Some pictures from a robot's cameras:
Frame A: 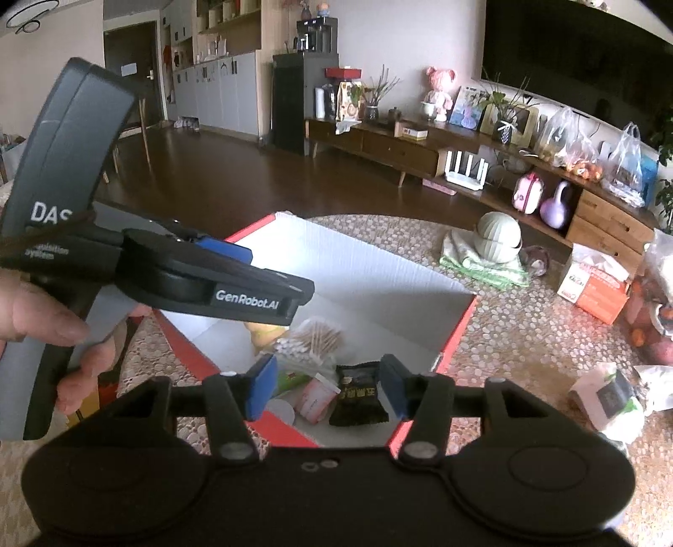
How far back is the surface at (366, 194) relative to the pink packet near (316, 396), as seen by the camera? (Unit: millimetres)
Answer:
1658
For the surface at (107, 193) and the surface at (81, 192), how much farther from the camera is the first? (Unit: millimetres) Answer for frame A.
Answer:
2160
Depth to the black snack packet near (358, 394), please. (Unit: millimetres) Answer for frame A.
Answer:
294
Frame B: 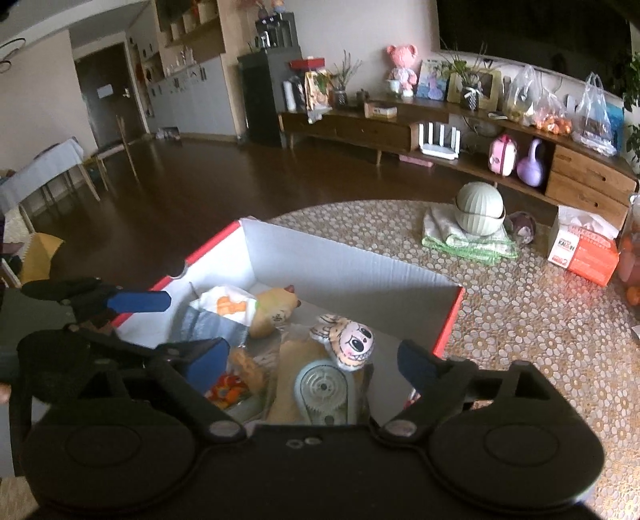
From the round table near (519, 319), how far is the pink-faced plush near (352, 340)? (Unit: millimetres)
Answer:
265
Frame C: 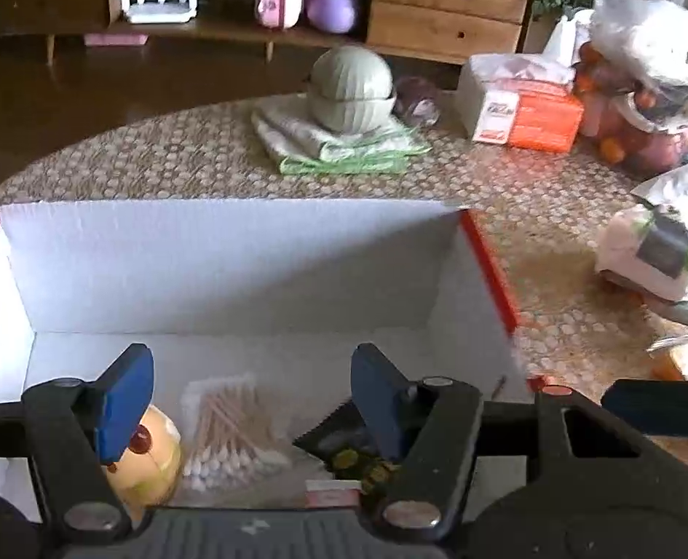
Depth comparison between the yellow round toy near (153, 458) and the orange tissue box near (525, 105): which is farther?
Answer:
orange tissue box
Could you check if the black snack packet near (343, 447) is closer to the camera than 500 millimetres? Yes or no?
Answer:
yes
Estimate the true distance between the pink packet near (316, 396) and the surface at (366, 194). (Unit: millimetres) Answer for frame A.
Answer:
1821
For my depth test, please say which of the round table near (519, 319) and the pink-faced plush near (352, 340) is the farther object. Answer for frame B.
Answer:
round table
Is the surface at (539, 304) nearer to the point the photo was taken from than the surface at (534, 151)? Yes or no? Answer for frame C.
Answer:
yes
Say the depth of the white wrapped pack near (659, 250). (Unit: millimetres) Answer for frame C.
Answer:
412
